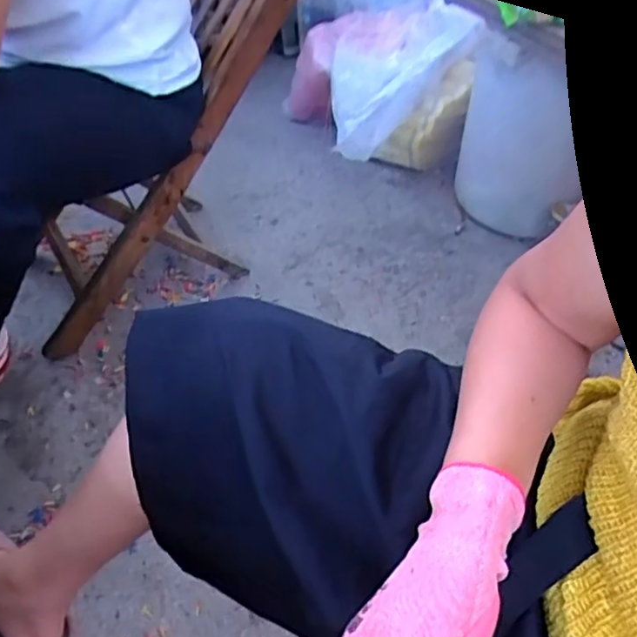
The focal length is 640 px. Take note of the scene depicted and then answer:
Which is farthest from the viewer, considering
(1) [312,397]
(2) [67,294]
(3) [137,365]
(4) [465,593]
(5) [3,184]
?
(2) [67,294]

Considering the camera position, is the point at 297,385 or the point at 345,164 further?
the point at 345,164

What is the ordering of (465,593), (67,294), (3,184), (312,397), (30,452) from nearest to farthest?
(465,593)
(312,397)
(3,184)
(30,452)
(67,294)

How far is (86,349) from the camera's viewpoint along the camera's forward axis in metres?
1.16

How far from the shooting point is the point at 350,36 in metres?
1.57

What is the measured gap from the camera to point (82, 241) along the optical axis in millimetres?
1327

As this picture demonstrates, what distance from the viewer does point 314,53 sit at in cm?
153.5

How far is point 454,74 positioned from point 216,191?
24.02 inches

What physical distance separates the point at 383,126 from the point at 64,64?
0.78 metres

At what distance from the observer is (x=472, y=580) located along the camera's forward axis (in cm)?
28.7

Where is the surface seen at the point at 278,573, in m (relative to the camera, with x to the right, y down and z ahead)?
(-0.032, 0.208, 0.524)

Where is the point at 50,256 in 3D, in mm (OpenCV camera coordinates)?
(-536, -125, 1289)

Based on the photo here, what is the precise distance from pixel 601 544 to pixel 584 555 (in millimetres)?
26

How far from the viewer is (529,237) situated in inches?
56.29

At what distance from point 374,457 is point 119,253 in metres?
0.76

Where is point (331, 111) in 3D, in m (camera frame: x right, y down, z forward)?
(0.033, -0.505, 1.565)

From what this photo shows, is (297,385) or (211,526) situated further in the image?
(211,526)

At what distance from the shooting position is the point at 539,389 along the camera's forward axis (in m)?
0.39

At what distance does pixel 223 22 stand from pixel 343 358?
75.6 cm

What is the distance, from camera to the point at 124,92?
898 mm

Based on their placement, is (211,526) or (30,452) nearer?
(211,526)

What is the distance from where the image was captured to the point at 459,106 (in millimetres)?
1504

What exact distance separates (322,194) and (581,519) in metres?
1.22
